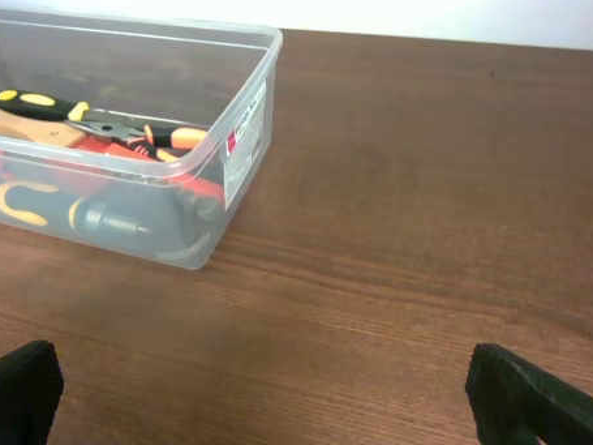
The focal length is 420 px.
Input: How big is the sideways gap from the hand to the yellow-and-black handle at x=30, y=105, and which way? Round it. Write numbers in words.
Output: Nine inches left
Input: How big is the sideways gap from the hand to the container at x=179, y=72, and which way? Round it. Write numbers in words.
Output: Three inches left
Input: I'd like the distance from the camera to the yellow-and-black handle at x=30, y=105. Round it. Write numbers in words.
Output: Sixteen inches
